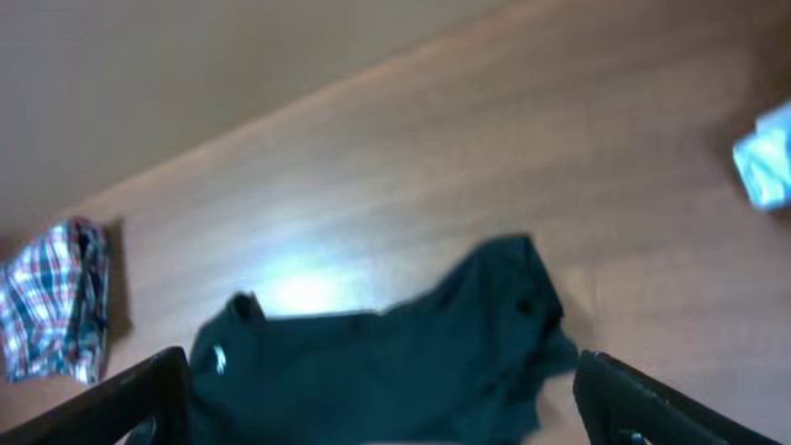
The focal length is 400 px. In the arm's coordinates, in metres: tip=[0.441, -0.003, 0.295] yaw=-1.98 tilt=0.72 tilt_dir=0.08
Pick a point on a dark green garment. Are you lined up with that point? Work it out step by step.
Dark green garment: pixel (424, 372)
Spot straight below the gripper: (517, 319)
Error right in the image ≈ -0.088 m
Error up in the image ≈ -0.051 m
Image right, in the arm's axes = (cos(yaw), sin(yaw)) = (cos(-1.98), sin(-1.98)) = (-0.398, -0.917)
Image up, in the arm's axes = (-sin(yaw), cos(yaw)) = (0.917, -0.398)
Move = error right × image right + error up × image up = -0.088 × (-0.398, -0.917) + (-0.051) × (0.917, -0.398) = (-0.012, 0.101) m
Target = tip + move = (0.441, -0.003) + (-0.012, 0.101) = (0.429, 0.098) m
Distance to move = √((-0.012)² + 0.101²) = 0.102 m
Lined up (within 0.02 m)? 0.102 ≥ 0.02, so no
